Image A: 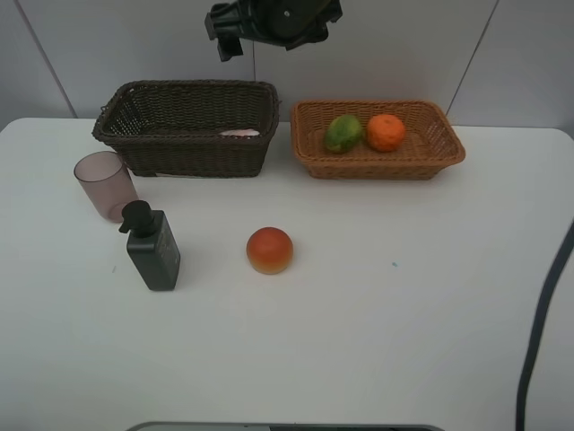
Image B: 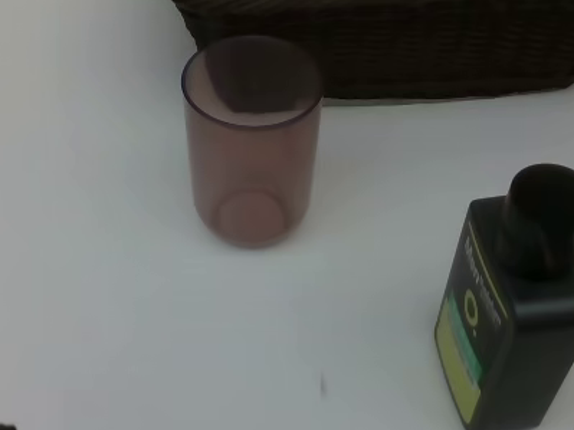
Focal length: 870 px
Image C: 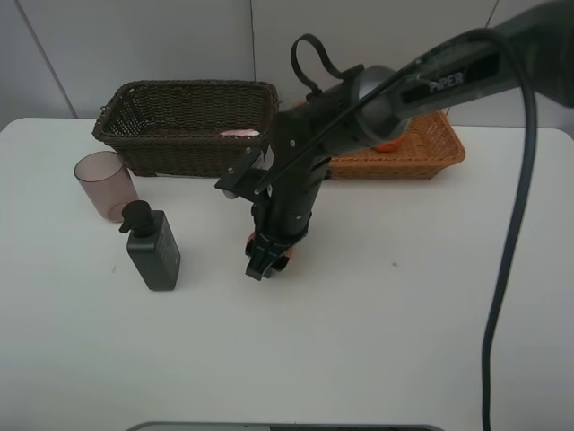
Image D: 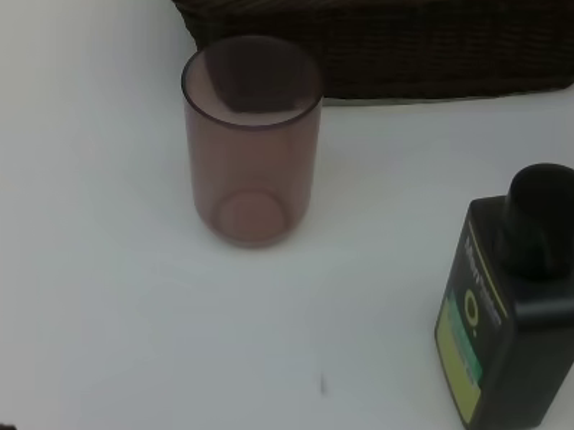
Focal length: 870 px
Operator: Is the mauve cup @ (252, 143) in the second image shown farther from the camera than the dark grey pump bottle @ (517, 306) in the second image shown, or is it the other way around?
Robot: mauve cup
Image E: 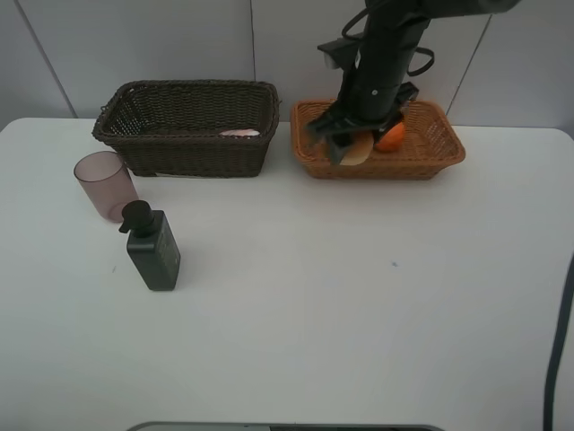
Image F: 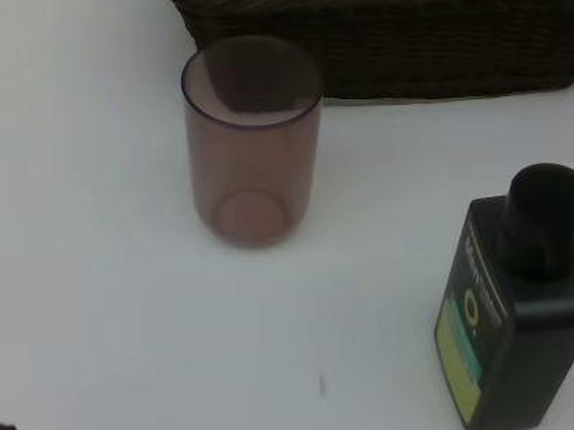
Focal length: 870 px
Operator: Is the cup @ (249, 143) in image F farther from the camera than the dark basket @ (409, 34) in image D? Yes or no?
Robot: No
